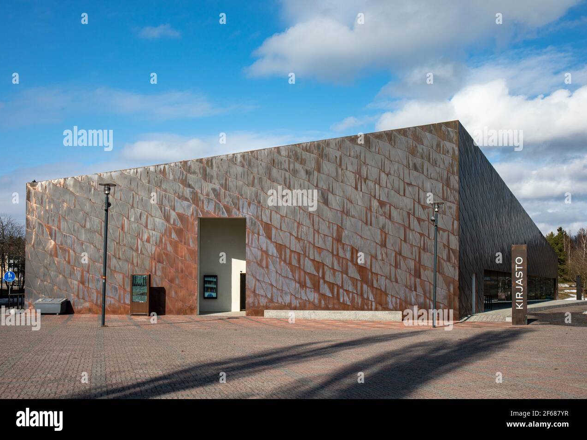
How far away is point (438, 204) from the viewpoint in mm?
20794

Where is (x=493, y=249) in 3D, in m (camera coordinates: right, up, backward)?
(12.20, -1.78, -32.40)

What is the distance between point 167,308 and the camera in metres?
24.0

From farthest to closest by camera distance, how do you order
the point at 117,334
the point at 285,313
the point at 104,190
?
the point at 285,313 → the point at 104,190 → the point at 117,334

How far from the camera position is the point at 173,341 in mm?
14056

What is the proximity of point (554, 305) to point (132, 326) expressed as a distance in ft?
109

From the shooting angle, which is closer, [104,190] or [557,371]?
[557,371]

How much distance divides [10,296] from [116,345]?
20566 mm

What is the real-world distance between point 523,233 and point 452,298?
25.6 metres

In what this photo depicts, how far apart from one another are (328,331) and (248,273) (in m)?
6.61

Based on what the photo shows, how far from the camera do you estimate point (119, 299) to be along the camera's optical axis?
24061mm

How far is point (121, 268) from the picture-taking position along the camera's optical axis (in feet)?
79.5

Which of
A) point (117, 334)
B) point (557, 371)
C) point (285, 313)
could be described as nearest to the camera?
point (557, 371)

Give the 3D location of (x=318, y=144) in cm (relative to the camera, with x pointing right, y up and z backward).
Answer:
(115, 342, -2411)

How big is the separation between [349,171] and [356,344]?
11429 millimetres

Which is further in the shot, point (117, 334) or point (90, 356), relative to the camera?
point (117, 334)

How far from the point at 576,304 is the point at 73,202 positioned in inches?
1544

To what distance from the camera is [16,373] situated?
8764mm

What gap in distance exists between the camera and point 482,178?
29.4 metres

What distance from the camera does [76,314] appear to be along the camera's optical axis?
24197mm

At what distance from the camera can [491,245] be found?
104ft

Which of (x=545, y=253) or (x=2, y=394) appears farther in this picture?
(x=545, y=253)

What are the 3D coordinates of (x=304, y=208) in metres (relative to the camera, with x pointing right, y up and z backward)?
(0.50, 0.51, -23.91)
